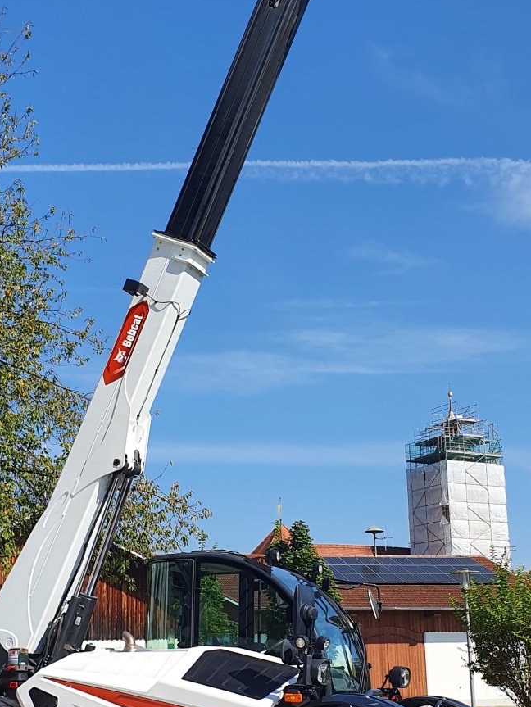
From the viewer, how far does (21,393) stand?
62.1 feet

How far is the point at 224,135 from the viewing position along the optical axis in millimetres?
8541

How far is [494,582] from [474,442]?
196 ft

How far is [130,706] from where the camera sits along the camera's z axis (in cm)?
740

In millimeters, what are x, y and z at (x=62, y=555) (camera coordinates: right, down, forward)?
(-1635, 1627, 8384)

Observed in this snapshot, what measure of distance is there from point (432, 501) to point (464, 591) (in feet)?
187

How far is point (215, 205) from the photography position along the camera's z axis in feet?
28.4

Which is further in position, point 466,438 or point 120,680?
point 466,438

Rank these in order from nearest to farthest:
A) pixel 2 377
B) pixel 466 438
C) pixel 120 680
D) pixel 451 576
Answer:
pixel 120 680 → pixel 2 377 → pixel 451 576 → pixel 466 438

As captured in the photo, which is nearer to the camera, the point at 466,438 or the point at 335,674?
the point at 335,674

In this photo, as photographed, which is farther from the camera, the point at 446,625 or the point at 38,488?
the point at 446,625

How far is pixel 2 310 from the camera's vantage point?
1904 centimetres

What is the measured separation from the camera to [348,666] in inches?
328

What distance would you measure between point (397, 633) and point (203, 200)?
3177cm

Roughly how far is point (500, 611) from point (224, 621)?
432 inches

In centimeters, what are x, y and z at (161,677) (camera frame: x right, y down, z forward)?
(-75, 233, 741)

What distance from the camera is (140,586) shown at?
2543cm

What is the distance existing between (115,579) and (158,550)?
41.8 inches

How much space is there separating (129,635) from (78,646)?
579mm

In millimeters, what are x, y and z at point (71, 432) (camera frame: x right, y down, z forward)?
(-3658, 1494, 19769)

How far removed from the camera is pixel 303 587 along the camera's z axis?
8.26 metres

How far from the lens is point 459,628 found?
37.9 m

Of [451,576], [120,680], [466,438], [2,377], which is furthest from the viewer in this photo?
[466,438]
